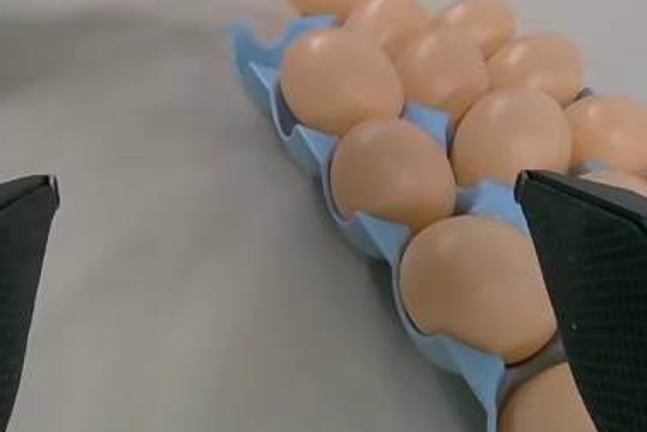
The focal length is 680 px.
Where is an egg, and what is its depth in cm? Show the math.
Location: (469, 271)
Endpoints: (462, 341), (504, 221)
Apparent span = sqrt((504 - 462)^2 + (341 - 221)^2) = 127 px
Physical span: about 3.8 cm
Depth = focal length * physical span / apparent span = 680 * 3.8 / 127 = 20.3 cm
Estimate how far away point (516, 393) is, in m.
0.173
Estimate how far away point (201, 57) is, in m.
0.344
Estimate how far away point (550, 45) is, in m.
0.298
